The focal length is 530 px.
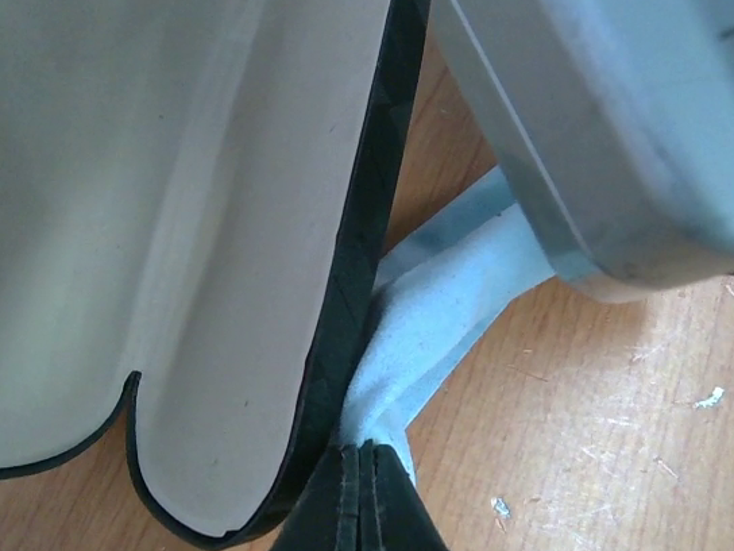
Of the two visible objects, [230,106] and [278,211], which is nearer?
[278,211]

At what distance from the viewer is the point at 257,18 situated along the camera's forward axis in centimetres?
15.0

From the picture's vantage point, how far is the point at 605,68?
34 millimetres

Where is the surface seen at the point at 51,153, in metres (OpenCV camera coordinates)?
(-0.077, -0.030, 0.127)

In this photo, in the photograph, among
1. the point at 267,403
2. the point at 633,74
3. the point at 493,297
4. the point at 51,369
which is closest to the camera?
the point at 633,74

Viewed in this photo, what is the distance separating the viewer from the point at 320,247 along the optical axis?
0.098 m

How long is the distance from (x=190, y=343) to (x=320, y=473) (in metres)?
0.058

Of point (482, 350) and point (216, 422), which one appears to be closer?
point (216, 422)

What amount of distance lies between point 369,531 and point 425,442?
2.80 inches

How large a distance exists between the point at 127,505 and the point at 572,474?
0.115 metres

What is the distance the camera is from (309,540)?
0.062 meters

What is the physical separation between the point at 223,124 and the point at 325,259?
0.236 feet

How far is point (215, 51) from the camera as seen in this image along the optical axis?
152 millimetres

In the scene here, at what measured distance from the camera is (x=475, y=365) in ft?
0.473

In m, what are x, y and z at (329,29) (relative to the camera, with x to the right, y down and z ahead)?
(-0.009, -0.056, 0.121)

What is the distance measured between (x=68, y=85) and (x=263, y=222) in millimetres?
64

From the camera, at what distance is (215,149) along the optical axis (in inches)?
5.70

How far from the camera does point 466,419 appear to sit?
14.1 cm

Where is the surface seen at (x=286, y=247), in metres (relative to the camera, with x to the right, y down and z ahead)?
(-0.016, -0.006, 0.107)

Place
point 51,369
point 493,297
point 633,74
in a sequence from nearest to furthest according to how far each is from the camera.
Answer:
point 633,74, point 51,369, point 493,297

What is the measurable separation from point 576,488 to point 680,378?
44 mm

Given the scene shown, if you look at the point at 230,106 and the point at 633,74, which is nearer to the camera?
the point at 633,74

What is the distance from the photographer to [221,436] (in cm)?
10.2
